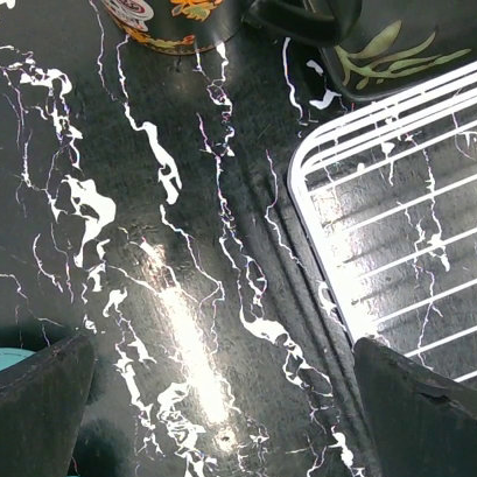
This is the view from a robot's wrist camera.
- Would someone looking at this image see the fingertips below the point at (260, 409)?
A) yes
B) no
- B)
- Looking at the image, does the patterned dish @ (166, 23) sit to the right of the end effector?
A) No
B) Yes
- A)
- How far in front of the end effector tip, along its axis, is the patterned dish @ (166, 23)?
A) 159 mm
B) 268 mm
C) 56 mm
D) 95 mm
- A)
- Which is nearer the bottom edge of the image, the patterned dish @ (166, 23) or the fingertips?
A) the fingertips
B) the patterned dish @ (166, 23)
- A)
